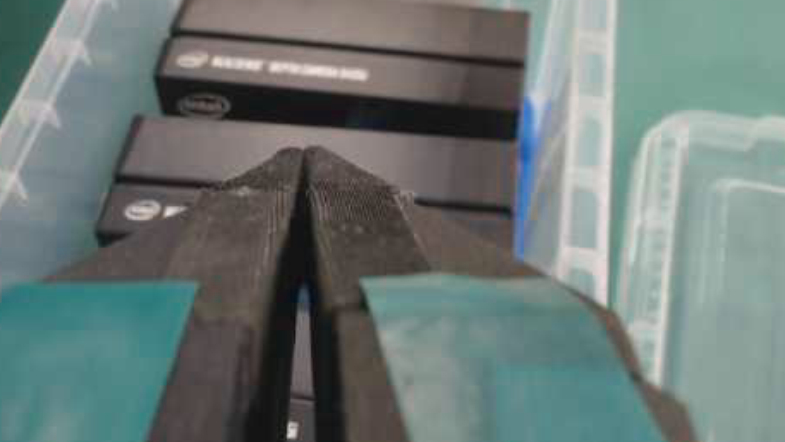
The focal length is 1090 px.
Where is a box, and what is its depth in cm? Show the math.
Pixel: (206, 76)
Opposite edges: (156, 73), (521, 100)
Size in pixels = sqrt((521 - 156)^2 + (100 - 73)^2) = 366 px
Real size ≈ 13.8 cm
Distance from the camera = focal length * real size / size in pixels = 1090 * 13.8 / 366 = 41.1 cm
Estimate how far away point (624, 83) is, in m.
0.557
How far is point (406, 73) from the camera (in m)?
0.414
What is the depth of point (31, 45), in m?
0.598
